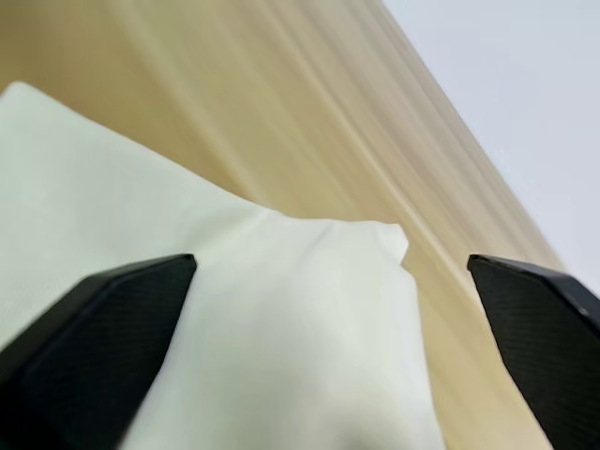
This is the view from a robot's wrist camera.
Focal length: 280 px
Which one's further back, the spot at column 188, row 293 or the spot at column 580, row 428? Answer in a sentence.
I think the spot at column 188, row 293.

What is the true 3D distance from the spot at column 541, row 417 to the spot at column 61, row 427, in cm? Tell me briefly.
Roughly 10 centimeters.

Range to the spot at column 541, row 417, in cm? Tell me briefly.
Somewhere near 7 centimeters.

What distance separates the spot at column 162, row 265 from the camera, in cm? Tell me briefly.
Somewhere near 8 centimeters.

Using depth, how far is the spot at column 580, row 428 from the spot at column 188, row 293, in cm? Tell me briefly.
Just about 11 centimeters.

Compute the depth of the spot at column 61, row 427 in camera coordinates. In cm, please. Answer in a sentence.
The camera is 5 centimeters from the spot at column 61, row 427.

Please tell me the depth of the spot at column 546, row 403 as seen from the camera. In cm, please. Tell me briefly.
Roughly 6 centimeters from the viewpoint.

